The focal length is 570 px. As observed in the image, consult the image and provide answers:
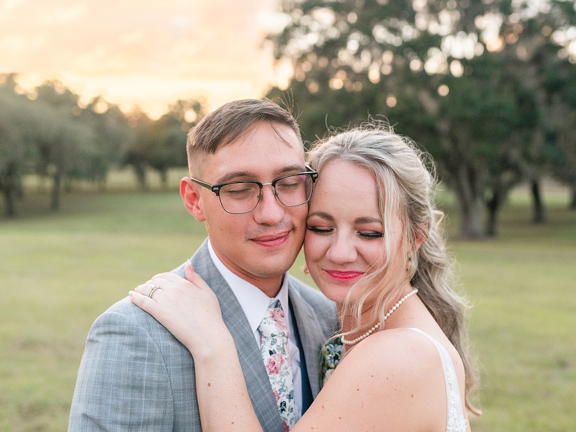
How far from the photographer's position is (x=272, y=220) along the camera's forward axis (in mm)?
2494

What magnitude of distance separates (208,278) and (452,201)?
45934 millimetres

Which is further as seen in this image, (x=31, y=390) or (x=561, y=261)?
(x=561, y=261)

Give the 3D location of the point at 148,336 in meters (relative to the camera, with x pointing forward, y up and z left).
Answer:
(2.16, -0.45, 0.52)

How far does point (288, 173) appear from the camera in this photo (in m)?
2.51

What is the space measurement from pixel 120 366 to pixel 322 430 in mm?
769

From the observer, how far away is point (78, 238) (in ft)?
83.7

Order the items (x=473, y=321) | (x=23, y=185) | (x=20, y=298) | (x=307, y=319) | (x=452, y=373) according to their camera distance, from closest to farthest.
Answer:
1. (x=452, y=373)
2. (x=307, y=319)
3. (x=473, y=321)
4. (x=20, y=298)
5. (x=23, y=185)

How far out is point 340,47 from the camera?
992 inches

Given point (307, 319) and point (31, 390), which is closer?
point (307, 319)

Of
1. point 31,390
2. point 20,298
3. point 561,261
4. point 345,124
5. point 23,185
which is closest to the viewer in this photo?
point 31,390

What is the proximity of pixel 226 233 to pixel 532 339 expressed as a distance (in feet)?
29.3

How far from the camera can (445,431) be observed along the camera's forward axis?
2366mm

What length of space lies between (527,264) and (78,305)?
14.5 metres

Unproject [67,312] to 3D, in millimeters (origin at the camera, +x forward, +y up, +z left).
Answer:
(12029, -1972, 4505)

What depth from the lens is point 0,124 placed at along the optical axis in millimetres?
39736

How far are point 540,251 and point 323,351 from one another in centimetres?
2345

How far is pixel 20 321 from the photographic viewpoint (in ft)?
37.2

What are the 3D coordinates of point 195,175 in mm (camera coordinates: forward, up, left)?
(2638, 184, 415)

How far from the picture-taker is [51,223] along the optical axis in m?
38.3

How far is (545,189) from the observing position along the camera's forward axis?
7524cm

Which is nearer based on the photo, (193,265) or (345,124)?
(193,265)

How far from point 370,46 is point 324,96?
293 cm
